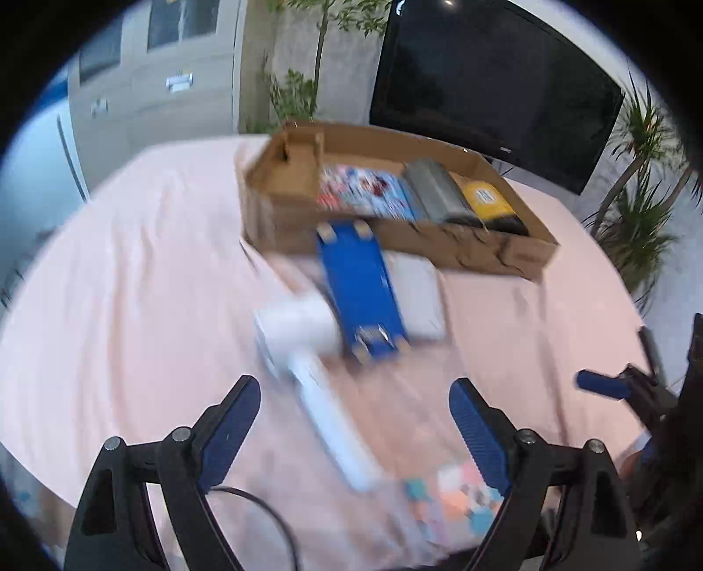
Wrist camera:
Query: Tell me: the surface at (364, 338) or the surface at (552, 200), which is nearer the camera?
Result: surface at (364, 338)
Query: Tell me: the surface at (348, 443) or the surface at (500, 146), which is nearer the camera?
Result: surface at (348, 443)
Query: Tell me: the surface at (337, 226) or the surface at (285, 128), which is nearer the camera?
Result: surface at (337, 226)
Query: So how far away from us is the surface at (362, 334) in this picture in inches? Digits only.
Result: 9.4
